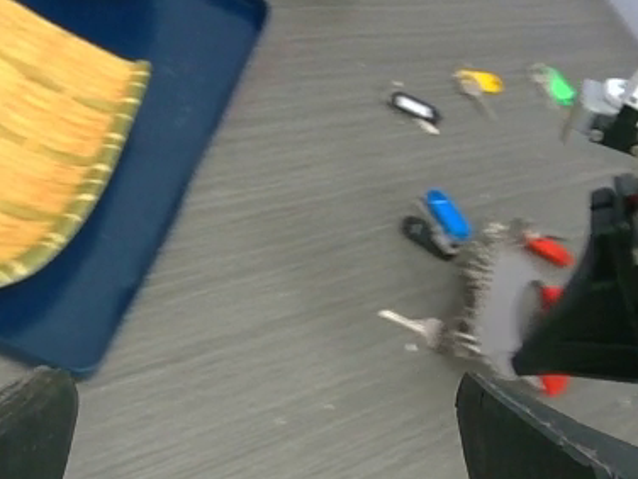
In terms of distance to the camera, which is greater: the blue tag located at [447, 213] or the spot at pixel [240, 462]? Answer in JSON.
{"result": "blue tag located at [447, 213]"}
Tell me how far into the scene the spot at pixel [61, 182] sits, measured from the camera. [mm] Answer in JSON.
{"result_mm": 378}
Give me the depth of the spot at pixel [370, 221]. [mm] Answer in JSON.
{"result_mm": 493}
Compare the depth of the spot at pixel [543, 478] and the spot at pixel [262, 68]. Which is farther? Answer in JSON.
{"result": "spot at pixel [262, 68]"}
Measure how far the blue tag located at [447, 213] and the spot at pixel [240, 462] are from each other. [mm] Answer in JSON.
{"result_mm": 256}
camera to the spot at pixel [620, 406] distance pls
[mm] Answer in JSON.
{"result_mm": 501}
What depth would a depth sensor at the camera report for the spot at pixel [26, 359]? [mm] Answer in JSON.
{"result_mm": 335}
